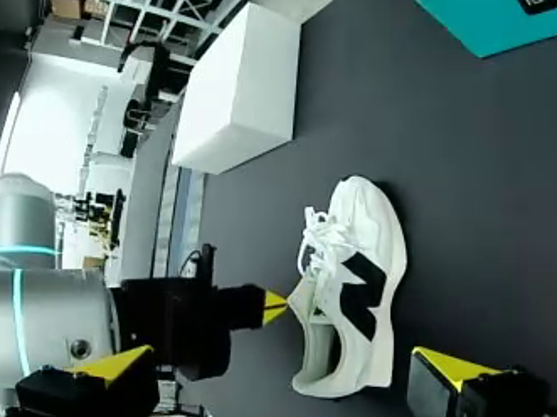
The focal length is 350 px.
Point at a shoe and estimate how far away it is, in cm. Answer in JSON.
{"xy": [350, 261], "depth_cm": 41.5}
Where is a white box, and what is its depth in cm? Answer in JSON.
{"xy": [243, 84], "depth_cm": 63.5}
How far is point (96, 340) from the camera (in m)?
0.226
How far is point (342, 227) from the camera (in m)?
0.431
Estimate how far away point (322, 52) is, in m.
0.651
